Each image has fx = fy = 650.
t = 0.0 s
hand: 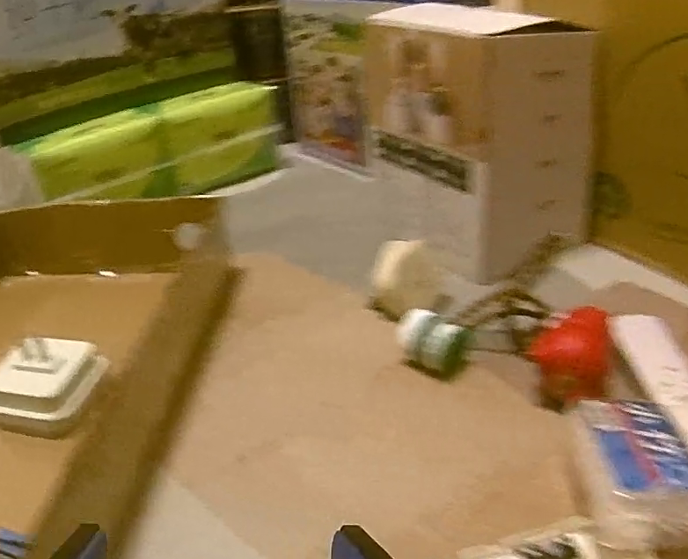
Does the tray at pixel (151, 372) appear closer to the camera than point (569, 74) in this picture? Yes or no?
Yes.
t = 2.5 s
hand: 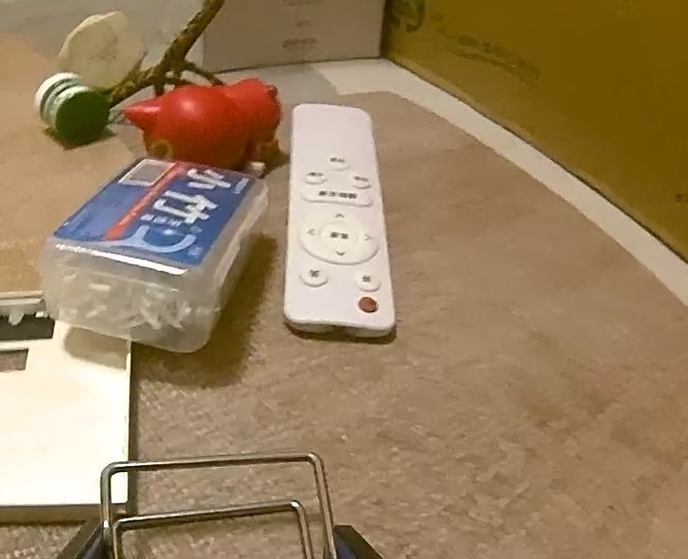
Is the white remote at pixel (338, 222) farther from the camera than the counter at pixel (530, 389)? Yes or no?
Yes.
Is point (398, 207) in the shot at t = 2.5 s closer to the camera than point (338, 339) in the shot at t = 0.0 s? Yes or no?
Yes.
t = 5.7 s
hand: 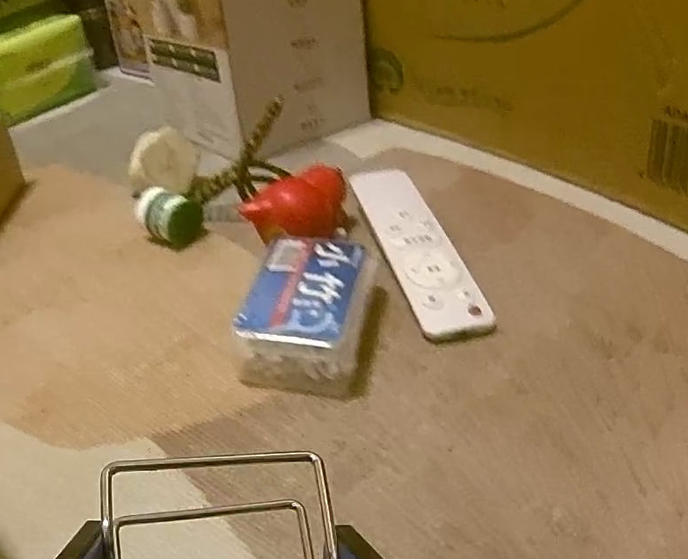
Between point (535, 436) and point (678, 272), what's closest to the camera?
Point (535, 436).
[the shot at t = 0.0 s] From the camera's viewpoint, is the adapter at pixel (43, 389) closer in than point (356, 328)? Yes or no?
Yes.
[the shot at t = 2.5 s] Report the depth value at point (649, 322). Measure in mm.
260 millimeters.
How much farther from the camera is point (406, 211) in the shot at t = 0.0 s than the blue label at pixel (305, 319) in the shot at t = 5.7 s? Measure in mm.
236 millimeters.
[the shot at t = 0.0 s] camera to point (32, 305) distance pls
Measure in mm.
474 millimeters.
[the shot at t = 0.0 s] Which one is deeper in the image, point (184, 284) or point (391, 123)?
Point (391, 123).
